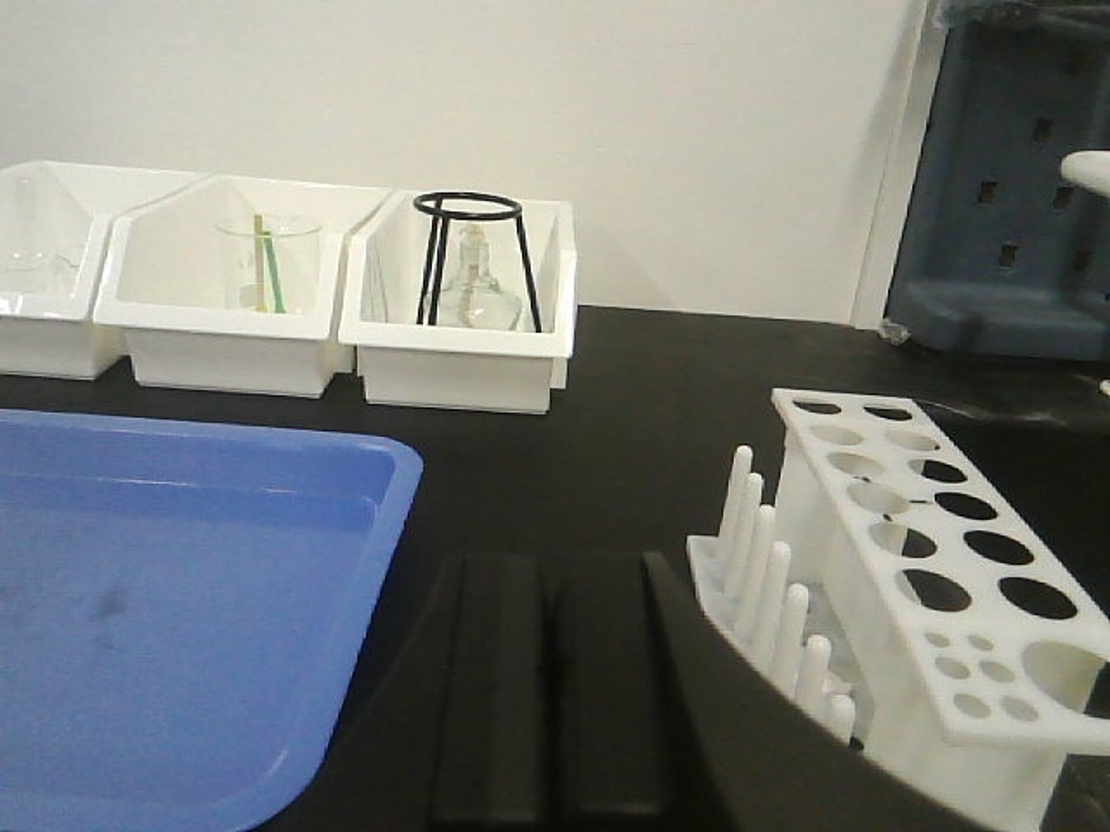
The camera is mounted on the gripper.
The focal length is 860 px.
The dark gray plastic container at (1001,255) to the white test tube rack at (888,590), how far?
Approx. 63.8 centimetres.
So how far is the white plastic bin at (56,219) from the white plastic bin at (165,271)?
Approx. 18.5 centimetres.
